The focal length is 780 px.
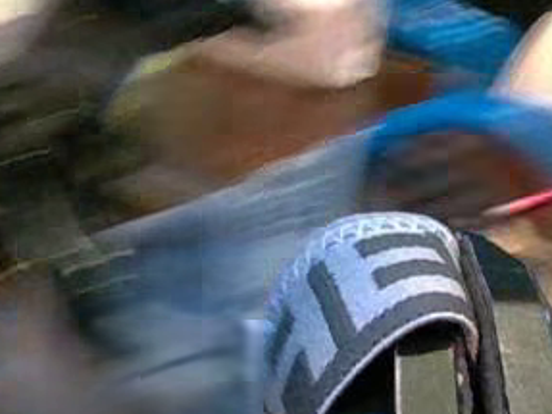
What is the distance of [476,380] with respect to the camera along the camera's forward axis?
0.07 metres

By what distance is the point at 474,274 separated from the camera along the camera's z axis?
8.6 centimetres

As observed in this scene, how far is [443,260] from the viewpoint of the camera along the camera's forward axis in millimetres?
89

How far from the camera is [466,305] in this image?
8.0 cm

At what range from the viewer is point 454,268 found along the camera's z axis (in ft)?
0.29

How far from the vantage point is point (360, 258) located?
0.299 ft
